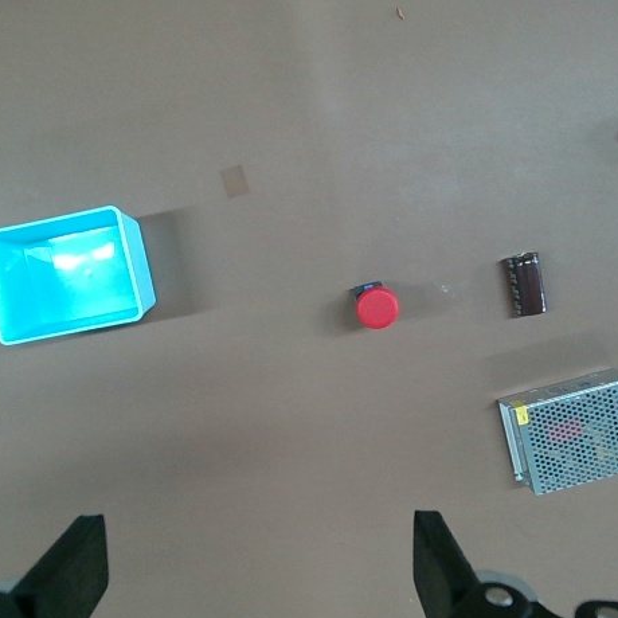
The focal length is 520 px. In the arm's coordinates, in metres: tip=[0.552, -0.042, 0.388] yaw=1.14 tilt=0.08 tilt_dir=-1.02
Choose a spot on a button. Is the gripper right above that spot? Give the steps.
Button: pixel (376, 306)
Spot straight below the gripper: (303, 328)
Error right in the picture ≈ 0.071 m
Error up in the picture ≈ 0.030 m
Picture right, in the arm's axes = (cos(yaw), sin(yaw)) = (cos(1.14), sin(1.14)) = (0.418, 0.909)
Picture up, in the arm's axes = (-sin(yaw), cos(yaw)) = (-0.909, 0.418)
Move = error right * picture right + error up * picture up = 0.071 * (0.418, 0.909) + 0.030 * (-0.909, 0.418) = (0.002, 0.077) m
New position = tip + move = (0.552, -0.042) + (0.002, 0.077) = (0.554, 0.035) m
Length of the move = sqrt(0.002^2 + 0.077^2) = 0.077 m
Lined up (within 0.02 m)? 0.077 >= 0.02, so no
